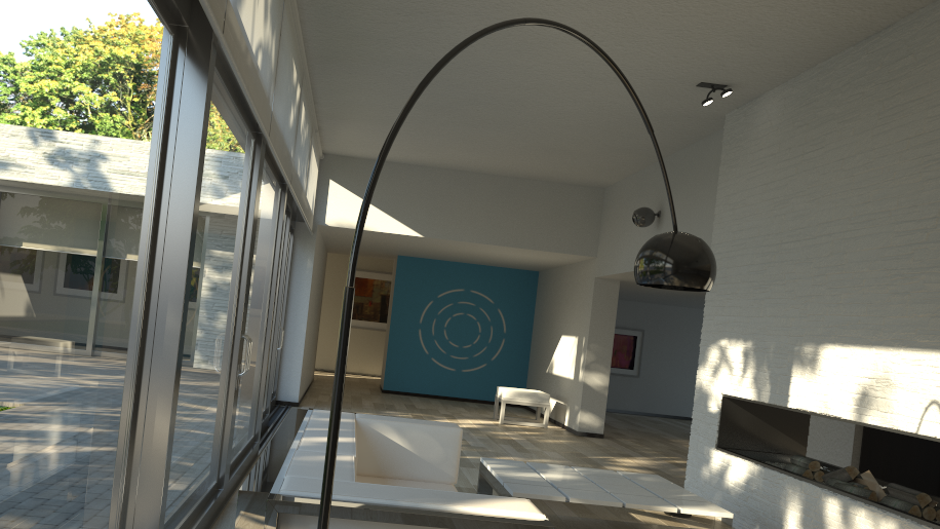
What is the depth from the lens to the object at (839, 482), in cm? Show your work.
Edges: (823, 481), (850, 484)
Physical size parallel to the image plane ≈ 16.1 cm
Size in the image = sqrt((850 - 823)^2 + (484 - 481)^2) = 27 px
Focal length ≈ 910 px
Depth = focal length * physical size / size in the image = 910 * 16.1 / 27 = 542.6 cm
